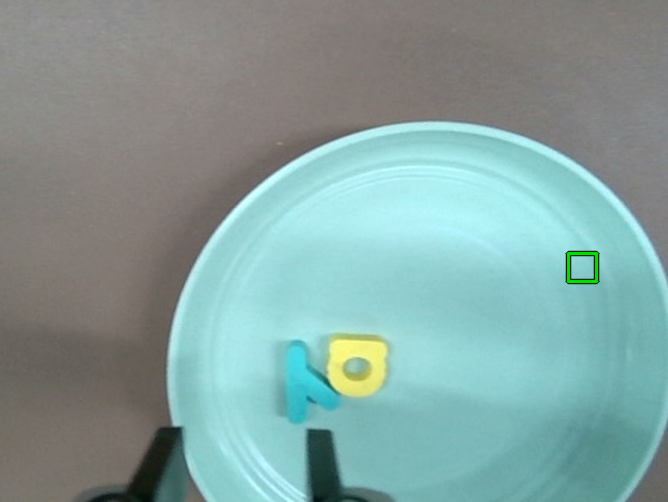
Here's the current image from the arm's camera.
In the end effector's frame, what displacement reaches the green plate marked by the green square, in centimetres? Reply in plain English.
13.1 cm to the right, 4.6 cm up and 7.3 cm forward to reach the green plate marked by the green square.

